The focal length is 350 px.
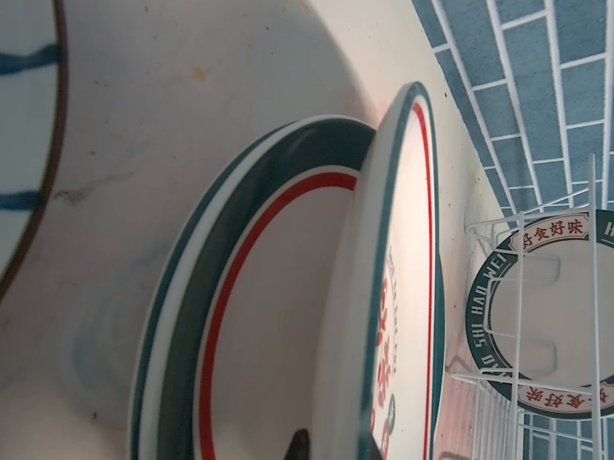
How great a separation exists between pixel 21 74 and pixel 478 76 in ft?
1.29

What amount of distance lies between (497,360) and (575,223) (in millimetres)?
144

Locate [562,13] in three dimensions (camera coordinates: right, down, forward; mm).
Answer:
(217, -171, 287)

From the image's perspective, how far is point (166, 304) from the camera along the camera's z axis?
0.09m

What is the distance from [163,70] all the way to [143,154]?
0.03 m

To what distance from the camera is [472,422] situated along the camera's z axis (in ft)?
1.22

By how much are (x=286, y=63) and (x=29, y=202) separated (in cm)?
12.3

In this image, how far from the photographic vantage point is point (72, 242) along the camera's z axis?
0.329ft

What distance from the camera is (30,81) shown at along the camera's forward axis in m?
0.08

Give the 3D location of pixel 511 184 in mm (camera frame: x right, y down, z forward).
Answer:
(318, -64, 522)

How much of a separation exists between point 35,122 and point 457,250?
1.166 feet

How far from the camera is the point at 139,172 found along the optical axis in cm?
11.5

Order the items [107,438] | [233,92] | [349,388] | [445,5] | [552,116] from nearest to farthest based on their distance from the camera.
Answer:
1. [349,388]
2. [107,438]
3. [233,92]
4. [445,5]
5. [552,116]

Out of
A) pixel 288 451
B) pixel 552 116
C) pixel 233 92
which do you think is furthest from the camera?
pixel 552 116

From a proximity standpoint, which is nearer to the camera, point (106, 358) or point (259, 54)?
point (106, 358)

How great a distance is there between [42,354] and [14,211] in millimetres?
38

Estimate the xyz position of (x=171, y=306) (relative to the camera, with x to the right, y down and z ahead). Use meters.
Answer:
(-0.033, 0.018, 0.089)

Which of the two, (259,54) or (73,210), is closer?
(73,210)

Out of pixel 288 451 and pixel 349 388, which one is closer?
pixel 349 388

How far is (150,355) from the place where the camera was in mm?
86

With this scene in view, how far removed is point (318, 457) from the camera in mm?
65

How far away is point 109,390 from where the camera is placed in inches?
4.13

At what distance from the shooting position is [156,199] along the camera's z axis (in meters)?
0.12
